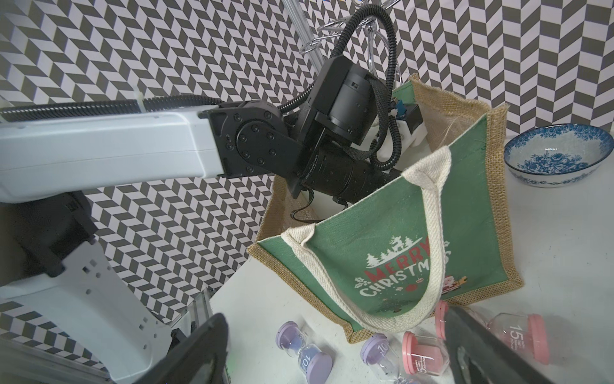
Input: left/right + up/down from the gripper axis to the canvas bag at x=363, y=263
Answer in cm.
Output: 4.1 to the right / 6.6 down
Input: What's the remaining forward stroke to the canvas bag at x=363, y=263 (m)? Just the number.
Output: 0.110
